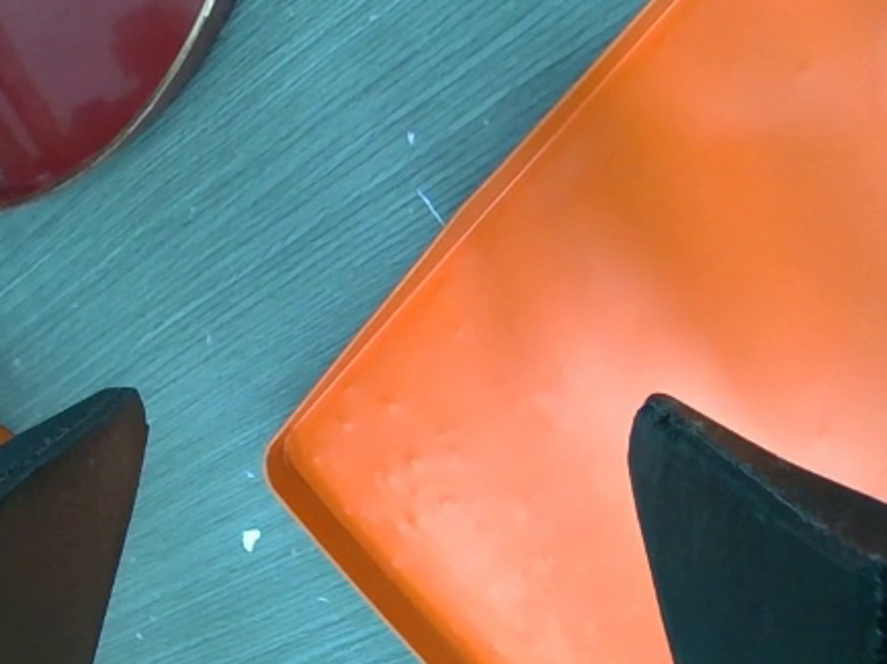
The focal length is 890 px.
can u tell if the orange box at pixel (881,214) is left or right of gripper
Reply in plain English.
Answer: For the orange box at pixel (881,214), it's right.
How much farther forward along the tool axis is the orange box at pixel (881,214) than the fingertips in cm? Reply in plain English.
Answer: 9.5 centimeters forward.
